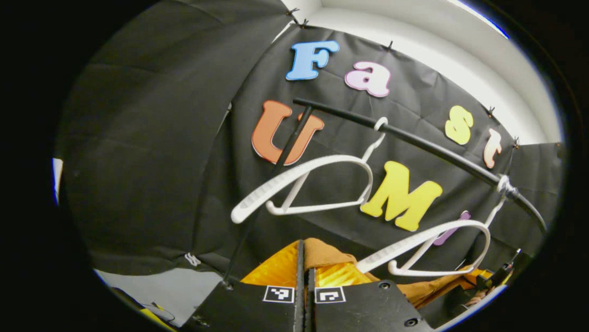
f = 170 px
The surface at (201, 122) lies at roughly 63 centimeters from the camera.
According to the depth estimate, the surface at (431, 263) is 49 centimeters from the camera.
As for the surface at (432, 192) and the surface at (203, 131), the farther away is the surface at (203, 131).
